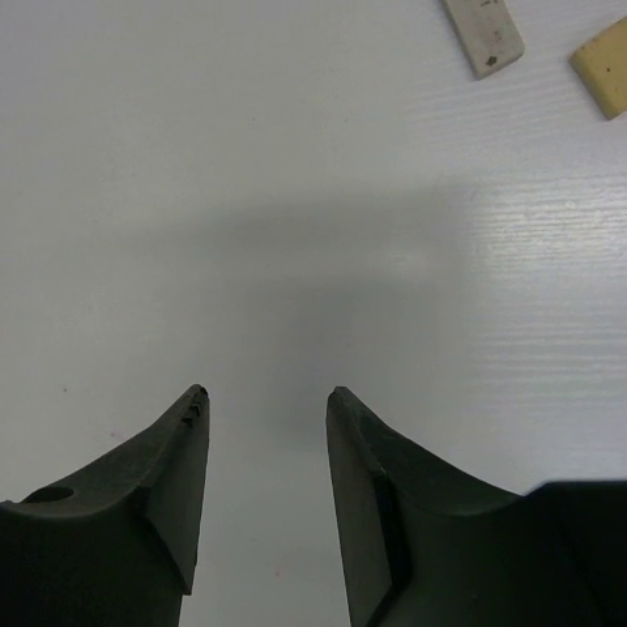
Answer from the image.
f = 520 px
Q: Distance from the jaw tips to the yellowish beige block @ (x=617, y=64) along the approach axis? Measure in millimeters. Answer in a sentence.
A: The fingertips would draw even with the yellowish beige block @ (x=617, y=64) after a forward move of 129 millimeters.
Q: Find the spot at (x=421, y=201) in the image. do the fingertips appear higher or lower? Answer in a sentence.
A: The fingertips are lower in the image.
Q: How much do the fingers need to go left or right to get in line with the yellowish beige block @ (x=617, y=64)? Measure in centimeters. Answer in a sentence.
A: The left-right offset of the yellowish beige block @ (x=617, y=64) with respect to the end effector is 14.1 centimeters to the right.
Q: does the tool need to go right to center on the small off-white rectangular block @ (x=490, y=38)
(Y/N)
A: Y
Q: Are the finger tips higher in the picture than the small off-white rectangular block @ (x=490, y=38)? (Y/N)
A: N.
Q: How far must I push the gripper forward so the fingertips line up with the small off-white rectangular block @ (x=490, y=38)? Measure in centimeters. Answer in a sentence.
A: The forward distance from the fingertips along the gripper's axis to the small off-white rectangular block @ (x=490, y=38) is 15.3 centimeters.
